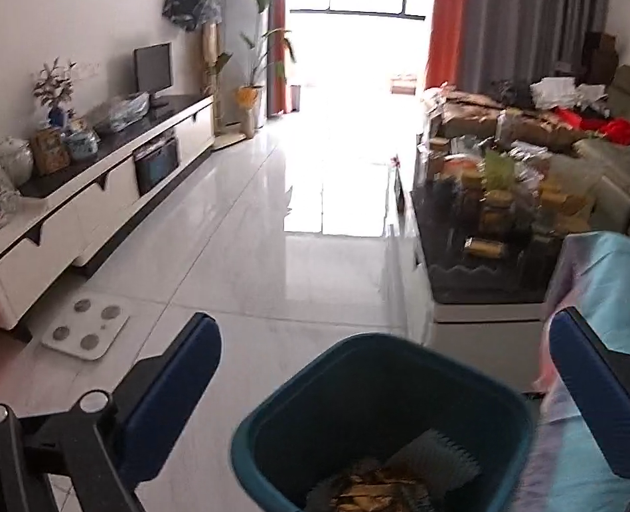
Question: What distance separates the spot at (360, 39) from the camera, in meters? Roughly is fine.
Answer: 3.76

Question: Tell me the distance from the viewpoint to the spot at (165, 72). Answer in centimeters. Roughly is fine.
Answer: 239

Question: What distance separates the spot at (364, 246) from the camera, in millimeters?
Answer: 1830

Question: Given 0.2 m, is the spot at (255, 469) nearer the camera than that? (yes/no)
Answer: no

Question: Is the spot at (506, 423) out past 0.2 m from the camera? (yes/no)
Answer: yes

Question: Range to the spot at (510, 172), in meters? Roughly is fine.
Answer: 1.06

